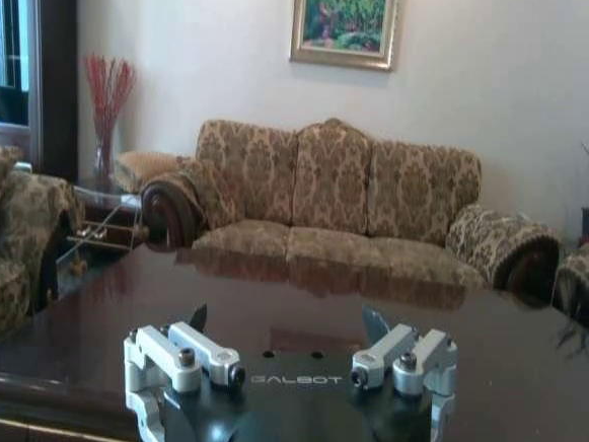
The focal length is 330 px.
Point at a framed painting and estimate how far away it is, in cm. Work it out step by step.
Pixel: (347, 5)
Opposite edges: (295, 4), (397, 14)
Size in the image = √((397 − 295)² + (14 − 4)²) = 102 px
Actual size ≈ 78.2 cm
Depth = focal length × actual size ÷ size in the image = 330 × 78.2 ÷ 102 = 253.0 cm
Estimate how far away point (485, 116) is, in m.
2.499
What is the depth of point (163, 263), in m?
1.285
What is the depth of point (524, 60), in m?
2.435
